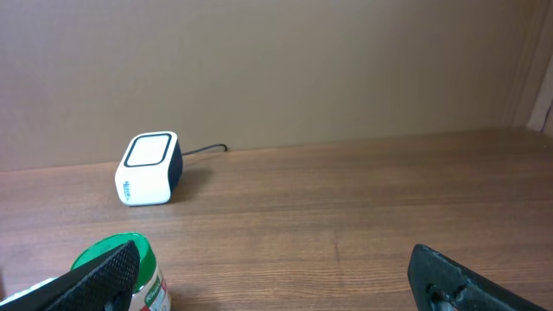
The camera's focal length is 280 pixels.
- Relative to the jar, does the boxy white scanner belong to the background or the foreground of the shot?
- The background
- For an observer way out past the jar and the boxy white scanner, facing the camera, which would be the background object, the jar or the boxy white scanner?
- The jar
